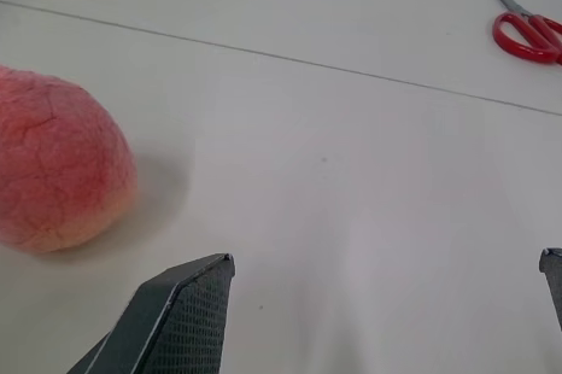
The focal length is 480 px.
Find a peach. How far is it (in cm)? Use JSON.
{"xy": [42, 158], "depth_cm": 15.4}
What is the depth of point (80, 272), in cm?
16.9
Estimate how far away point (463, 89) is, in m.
0.302
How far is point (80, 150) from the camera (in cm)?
16.2
